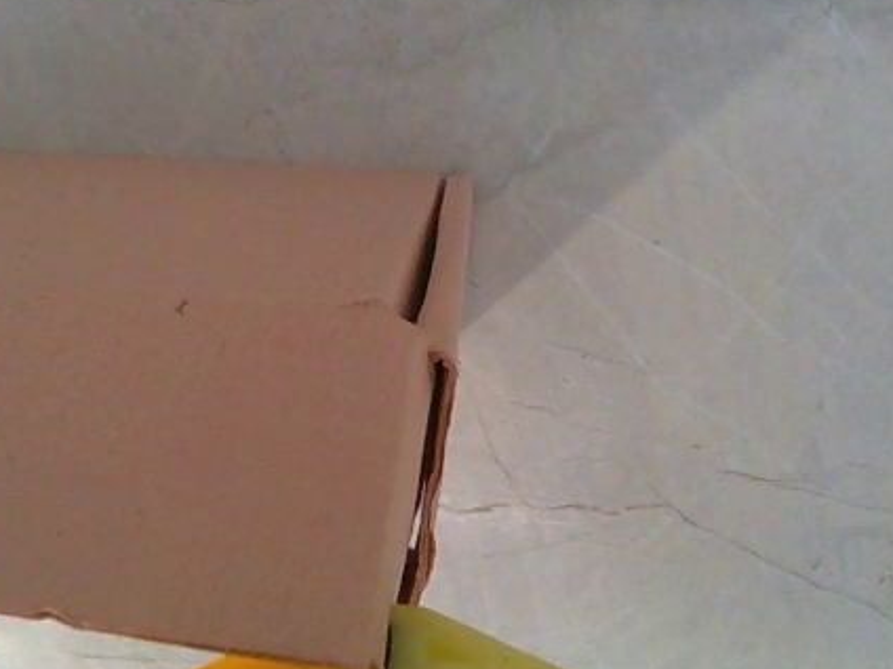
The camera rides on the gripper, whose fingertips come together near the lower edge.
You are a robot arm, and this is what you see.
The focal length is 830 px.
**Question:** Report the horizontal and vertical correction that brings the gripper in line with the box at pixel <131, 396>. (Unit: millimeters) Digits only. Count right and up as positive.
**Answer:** (-28, +26)

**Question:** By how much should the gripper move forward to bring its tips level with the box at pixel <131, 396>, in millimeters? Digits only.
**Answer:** 12

